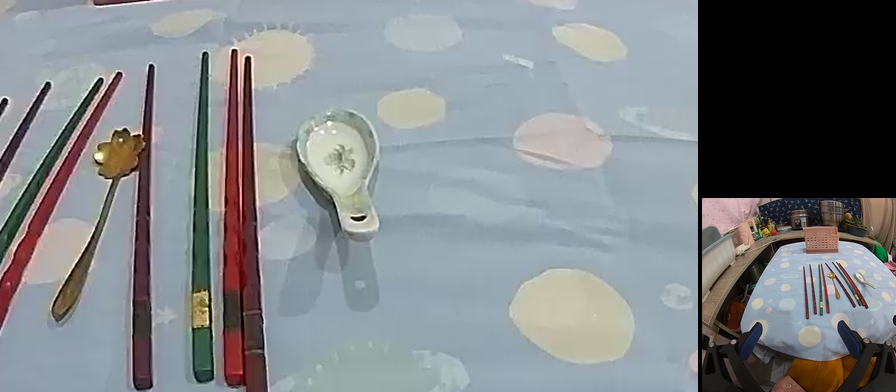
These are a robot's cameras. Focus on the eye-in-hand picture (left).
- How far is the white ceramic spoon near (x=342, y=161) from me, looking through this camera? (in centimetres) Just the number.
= 31.5
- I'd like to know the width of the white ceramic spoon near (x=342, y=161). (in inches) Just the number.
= 1.3
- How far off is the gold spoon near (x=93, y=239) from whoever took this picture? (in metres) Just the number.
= 0.291
